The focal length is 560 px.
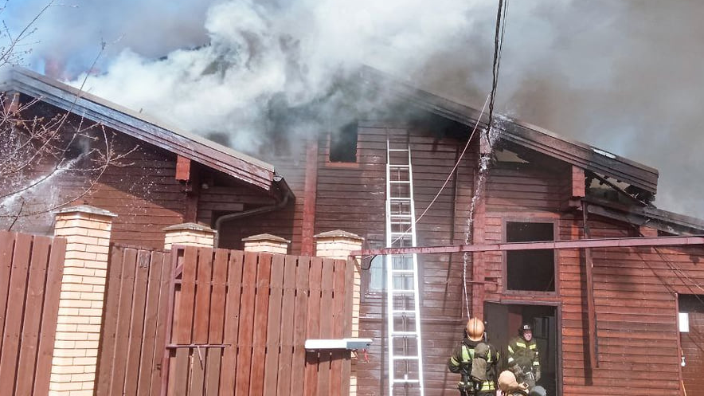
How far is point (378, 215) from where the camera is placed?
31.6ft

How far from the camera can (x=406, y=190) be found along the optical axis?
32.2 ft

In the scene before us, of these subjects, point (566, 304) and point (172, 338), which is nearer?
point (172, 338)

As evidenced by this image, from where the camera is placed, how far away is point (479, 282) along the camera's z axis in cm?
907

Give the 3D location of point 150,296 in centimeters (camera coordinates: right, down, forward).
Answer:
(-191, 93, 532)

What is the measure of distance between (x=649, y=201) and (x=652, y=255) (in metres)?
0.99

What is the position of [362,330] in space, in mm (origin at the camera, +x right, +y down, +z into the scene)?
(182, 2190, 9156)

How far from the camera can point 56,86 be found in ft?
28.7

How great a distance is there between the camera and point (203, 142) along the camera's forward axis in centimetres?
846

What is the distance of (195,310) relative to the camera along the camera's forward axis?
4966 mm

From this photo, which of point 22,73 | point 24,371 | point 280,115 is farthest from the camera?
point 280,115

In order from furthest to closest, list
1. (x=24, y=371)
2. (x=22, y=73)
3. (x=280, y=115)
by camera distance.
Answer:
(x=280, y=115) > (x=22, y=73) > (x=24, y=371)

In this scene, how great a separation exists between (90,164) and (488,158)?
6.61 m

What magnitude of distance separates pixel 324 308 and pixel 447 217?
173 inches

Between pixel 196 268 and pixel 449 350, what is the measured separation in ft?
17.5

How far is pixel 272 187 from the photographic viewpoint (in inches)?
335

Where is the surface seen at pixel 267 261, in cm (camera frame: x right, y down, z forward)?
(-82, 62, 544)

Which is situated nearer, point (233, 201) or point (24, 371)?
point (24, 371)

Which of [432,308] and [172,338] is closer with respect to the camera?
[172,338]

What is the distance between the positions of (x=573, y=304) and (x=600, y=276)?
659 mm

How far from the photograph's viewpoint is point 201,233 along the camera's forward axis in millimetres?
5998

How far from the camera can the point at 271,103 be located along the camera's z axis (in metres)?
10.4

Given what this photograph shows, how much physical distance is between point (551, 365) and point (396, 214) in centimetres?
392
